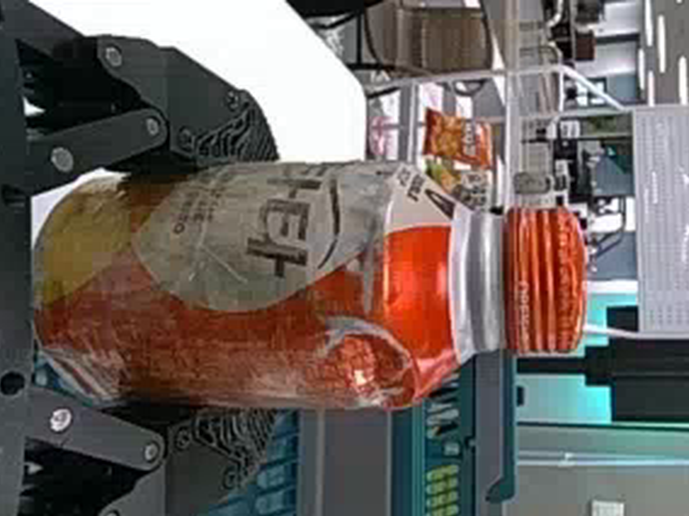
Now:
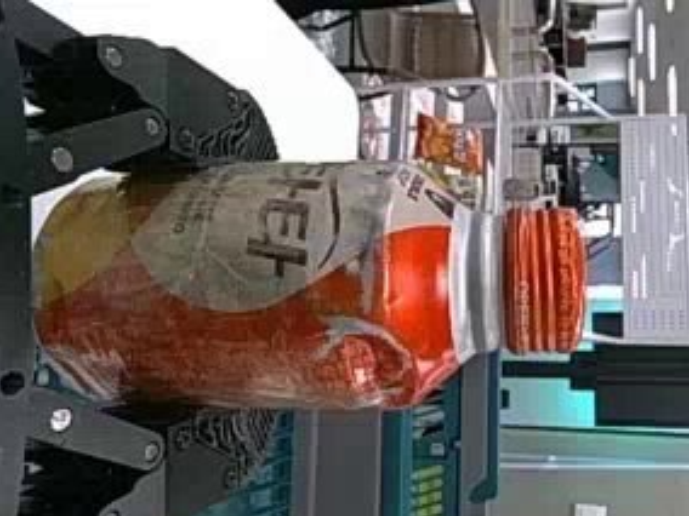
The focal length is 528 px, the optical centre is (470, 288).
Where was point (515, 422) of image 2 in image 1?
[531, 419]
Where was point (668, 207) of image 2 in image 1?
[682, 198]
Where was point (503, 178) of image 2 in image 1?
[513, 172]
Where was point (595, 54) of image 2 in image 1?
[604, 47]
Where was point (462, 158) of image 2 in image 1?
[471, 153]
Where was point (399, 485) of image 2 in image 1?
[411, 485]
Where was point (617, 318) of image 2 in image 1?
[632, 313]
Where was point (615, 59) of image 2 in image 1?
[624, 51]
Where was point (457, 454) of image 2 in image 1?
[472, 453]
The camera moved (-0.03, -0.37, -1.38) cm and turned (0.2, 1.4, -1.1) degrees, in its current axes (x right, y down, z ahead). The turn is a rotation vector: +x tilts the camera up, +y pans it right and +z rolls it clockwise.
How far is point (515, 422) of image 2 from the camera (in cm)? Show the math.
In image 1: (531, 419)
Lens distortion: small
Corrected for the turn = (531, 419) rotated by (-0.2, -1.4, 1.1) degrees = (515, 422)
Parallax in x = 515 - 515 = 0 px, too small to triangulate
Depth by eye ≈ 226.9 cm
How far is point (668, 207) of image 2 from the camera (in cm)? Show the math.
In image 1: (682, 198)
Lens distortion: small
Corrected for the turn = (682, 198) rotated by (-0.2, -1.4, 1.1) degrees = (669, 205)
Parallax in y = 205 - 207 = -2 px, too small to triangulate
Depth by eye ≈ 151.2 cm
